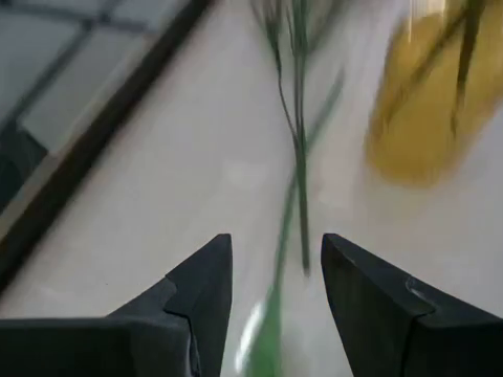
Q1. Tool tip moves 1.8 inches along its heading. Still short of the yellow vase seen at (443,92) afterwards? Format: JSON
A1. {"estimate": true}

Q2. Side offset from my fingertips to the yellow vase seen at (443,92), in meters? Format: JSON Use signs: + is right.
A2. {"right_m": 0.090}

